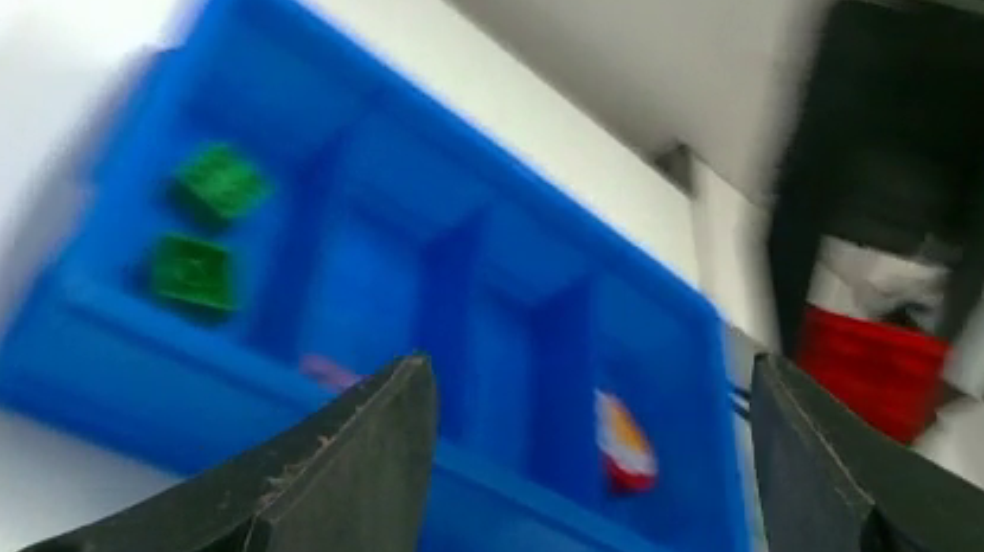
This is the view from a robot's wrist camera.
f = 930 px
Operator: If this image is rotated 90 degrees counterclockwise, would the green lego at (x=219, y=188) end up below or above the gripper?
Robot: below
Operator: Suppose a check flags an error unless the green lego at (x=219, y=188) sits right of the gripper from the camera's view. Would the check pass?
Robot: no
